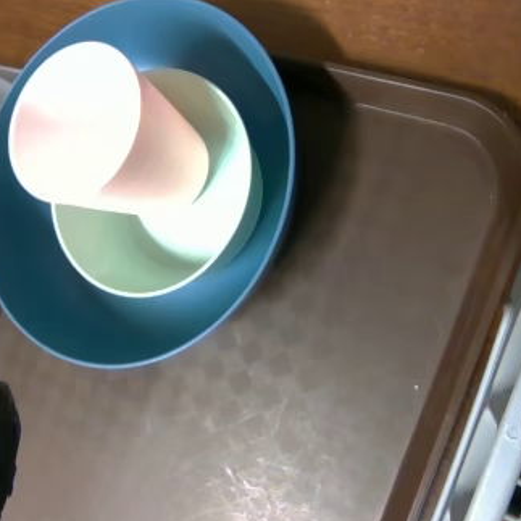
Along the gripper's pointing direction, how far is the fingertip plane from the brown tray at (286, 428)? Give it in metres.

0.135 metres.

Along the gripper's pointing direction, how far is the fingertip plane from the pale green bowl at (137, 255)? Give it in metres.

0.196 metres.

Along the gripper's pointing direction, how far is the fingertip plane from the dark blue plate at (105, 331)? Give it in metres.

0.173 metres.

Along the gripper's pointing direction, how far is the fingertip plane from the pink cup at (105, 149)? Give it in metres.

0.151 metres.

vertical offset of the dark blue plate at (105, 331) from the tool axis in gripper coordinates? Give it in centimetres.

10.0 centimetres down.

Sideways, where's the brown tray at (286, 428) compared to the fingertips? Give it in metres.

0.010 metres right.

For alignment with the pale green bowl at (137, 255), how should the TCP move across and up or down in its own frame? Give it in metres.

0.074 metres left, then 0.065 metres down.

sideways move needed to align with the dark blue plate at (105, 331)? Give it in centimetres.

9.1 centimetres left.

